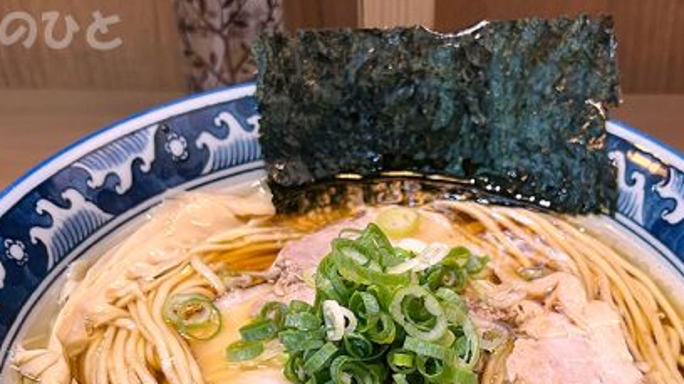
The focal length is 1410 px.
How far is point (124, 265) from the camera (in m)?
0.357
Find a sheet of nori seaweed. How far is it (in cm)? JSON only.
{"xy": [446, 106], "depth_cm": 37.1}
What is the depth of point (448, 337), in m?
0.321
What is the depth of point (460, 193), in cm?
39.0
